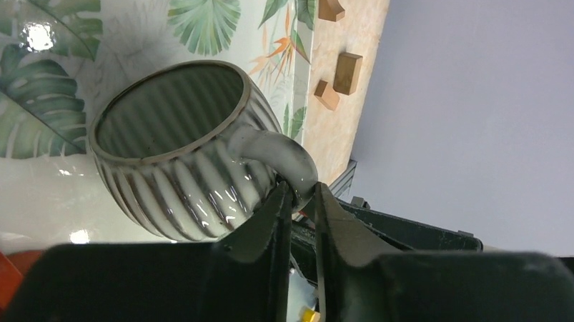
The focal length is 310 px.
Which way should the leaf-print tray near x=90, y=33 be pushed to move it toward the middle of the photo, right or left? right
If this picture were projected onto a translucent screen, which side would the striped mug be on for someone watching from behind it: right or left? right
When packing items in order from the camera's right side to its left side, would the gripper be packed before the striped mug? yes
